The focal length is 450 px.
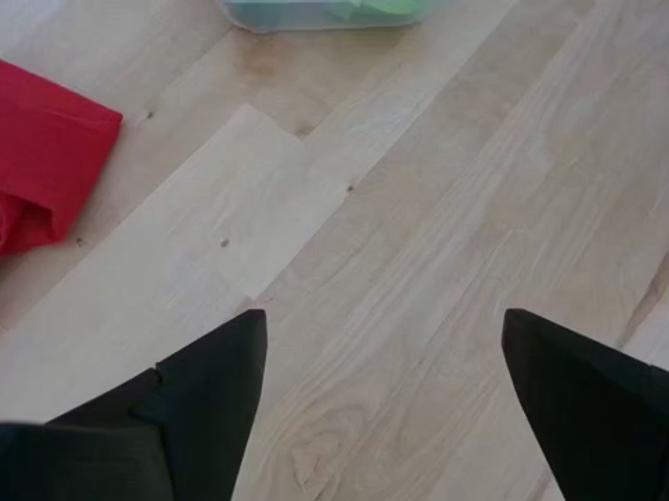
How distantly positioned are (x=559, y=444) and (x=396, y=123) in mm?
254

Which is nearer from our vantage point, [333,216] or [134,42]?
[333,216]

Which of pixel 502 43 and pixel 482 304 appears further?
pixel 502 43

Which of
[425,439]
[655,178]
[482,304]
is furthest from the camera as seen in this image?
[655,178]

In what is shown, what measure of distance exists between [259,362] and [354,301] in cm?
17.0

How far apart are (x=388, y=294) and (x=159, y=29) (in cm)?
24.0

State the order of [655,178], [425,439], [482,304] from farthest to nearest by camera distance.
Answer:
[655,178] > [482,304] > [425,439]

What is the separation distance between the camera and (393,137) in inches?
11.88

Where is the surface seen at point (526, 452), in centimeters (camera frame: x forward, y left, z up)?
(24.8, -10.8, -11.4)

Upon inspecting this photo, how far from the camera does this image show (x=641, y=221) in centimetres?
29.6

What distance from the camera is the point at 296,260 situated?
0.273m

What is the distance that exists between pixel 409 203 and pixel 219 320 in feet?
0.447

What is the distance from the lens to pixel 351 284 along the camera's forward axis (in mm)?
270

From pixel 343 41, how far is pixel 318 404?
246 mm

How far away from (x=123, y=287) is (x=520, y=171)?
0.261 m

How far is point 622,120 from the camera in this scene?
319 millimetres

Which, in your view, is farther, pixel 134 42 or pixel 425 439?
pixel 134 42

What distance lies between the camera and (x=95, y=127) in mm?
275

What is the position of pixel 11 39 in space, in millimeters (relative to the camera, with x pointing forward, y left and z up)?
(305, 214, 140)

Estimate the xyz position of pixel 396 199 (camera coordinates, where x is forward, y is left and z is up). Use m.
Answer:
(0.289, -0.040, 0.032)

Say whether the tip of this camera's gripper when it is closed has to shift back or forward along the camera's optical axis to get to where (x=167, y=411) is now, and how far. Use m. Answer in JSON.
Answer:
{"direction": "back", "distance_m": 0.048}

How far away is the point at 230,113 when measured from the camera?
299mm

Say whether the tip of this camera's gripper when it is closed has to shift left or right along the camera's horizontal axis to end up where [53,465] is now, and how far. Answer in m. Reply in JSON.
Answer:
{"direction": "left", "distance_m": 0.038}

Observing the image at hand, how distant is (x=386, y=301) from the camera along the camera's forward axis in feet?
0.882

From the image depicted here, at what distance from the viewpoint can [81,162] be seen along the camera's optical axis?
265 mm

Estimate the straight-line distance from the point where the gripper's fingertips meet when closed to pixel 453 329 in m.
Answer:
0.170

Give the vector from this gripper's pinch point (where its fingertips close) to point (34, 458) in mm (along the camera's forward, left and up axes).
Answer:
(-71, 39, 3)
